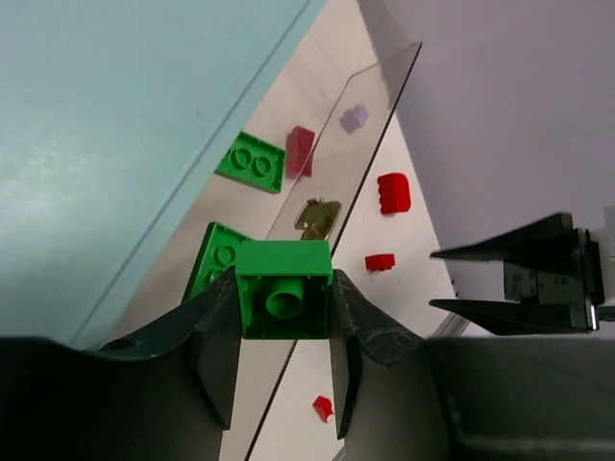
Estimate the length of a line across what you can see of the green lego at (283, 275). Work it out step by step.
Real span: about 3.6 cm
Opposite edges: (283, 241), (283, 338)
Span in pixels = 338 - 241 = 97 px
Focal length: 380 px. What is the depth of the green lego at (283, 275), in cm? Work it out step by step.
Depth = focal length * real span / span in pixels = 380 * 3.6 / 97 = 14.1 cm
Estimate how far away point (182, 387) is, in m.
0.067
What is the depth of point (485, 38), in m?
0.576
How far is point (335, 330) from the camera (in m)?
0.105
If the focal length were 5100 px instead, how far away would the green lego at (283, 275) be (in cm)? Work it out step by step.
Depth = focal length * real span / span in pixels = 5100 * 3.6 / 97 = 189.3 cm
